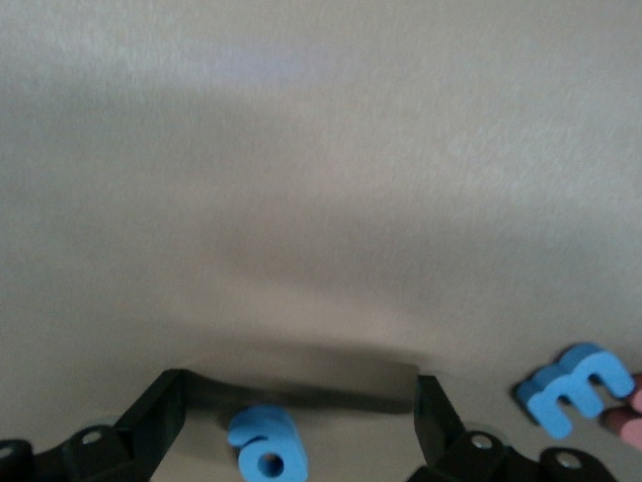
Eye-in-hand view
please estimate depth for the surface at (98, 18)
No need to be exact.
12 cm.

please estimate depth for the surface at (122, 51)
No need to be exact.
12 cm.

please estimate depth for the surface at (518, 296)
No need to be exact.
14 cm.

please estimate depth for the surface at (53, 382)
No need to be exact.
14 cm.

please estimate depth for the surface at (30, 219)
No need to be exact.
13 cm.

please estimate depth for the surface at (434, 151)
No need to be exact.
13 cm.

